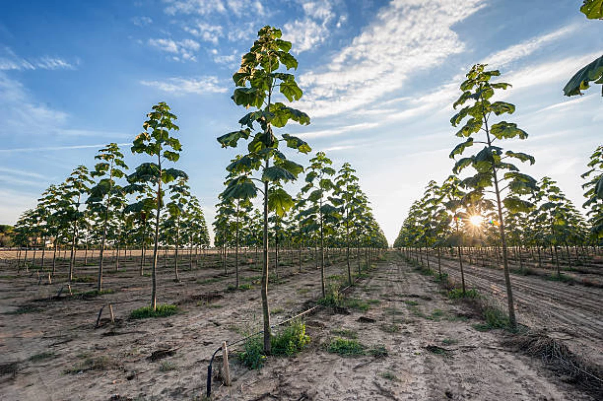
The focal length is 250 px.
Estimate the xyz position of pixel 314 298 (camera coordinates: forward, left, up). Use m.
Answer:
(17.30, -0.88, -6.72)

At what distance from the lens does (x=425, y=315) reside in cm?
1288

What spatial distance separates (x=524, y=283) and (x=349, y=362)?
1023 inches

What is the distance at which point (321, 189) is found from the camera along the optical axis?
53.1 ft

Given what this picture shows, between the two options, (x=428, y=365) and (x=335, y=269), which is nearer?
(x=428, y=365)

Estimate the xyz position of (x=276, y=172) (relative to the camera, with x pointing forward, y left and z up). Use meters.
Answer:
(6.73, 0.68, 0.74)

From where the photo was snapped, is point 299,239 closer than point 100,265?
No

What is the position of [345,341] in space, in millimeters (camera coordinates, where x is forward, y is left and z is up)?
(8805, -1548, -4924)

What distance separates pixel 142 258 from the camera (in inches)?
1319

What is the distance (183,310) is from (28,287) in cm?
2283

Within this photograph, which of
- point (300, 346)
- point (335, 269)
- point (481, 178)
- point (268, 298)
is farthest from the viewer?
point (335, 269)

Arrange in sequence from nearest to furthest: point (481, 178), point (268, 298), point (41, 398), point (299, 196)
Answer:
1. point (41, 398)
2. point (481, 178)
3. point (268, 298)
4. point (299, 196)

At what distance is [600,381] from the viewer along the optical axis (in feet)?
19.6

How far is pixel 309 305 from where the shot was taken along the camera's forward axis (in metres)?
15.2

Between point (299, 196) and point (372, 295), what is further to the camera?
point (299, 196)

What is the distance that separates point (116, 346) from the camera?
9.26 m

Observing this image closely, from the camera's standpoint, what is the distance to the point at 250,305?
15852 millimetres

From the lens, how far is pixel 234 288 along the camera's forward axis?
21.6 m

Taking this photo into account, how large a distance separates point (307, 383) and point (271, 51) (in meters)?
9.37

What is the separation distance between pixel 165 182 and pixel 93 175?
9052 millimetres

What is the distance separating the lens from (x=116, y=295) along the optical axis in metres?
20.1

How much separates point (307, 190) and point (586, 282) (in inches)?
1032

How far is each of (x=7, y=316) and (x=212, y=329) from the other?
501 inches
